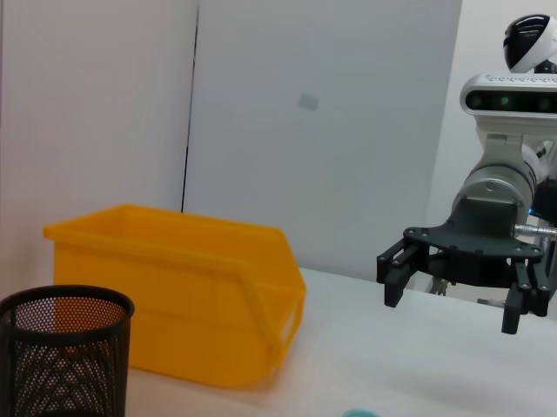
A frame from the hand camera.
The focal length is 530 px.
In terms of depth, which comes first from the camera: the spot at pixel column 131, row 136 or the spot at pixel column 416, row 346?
Pretty sure it's the spot at pixel column 416, row 346.

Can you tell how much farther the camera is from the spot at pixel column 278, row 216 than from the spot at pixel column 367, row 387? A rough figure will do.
I'd say 15 inches.

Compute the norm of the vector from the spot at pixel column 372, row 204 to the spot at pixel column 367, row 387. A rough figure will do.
~15 inches

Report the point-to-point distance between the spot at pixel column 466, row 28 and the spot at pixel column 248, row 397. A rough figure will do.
Close to 86 inches.

